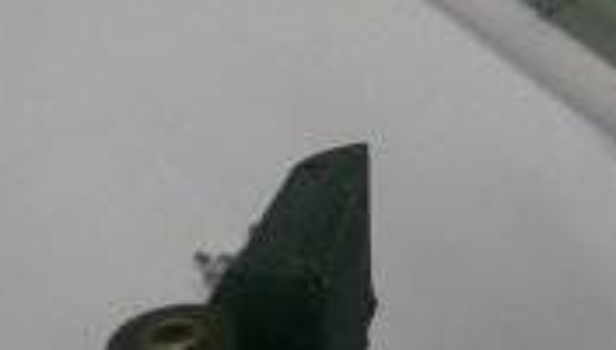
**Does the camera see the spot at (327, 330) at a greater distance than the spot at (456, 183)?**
nope

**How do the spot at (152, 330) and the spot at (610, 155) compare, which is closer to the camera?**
the spot at (152, 330)

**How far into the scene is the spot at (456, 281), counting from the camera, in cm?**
18.1cm

